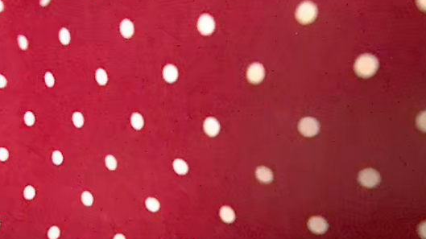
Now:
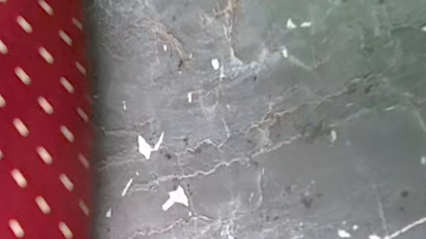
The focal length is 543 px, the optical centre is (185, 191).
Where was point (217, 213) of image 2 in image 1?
out of view
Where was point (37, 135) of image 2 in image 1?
moved
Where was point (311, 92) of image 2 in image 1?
out of view
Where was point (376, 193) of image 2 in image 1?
out of view
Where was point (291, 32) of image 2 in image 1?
out of view
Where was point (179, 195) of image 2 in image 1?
out of view
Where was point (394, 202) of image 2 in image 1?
out of view
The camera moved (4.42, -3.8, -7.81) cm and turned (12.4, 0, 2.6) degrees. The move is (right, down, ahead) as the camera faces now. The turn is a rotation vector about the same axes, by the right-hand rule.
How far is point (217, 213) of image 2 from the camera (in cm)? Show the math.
Match in image 1: out of view, so can't triangulate
Depth by eye: about 20.7 cm
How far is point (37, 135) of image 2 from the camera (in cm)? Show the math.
Match in image 1: it moved, so can't triangulate
Depth by eye: about 20.3 cm
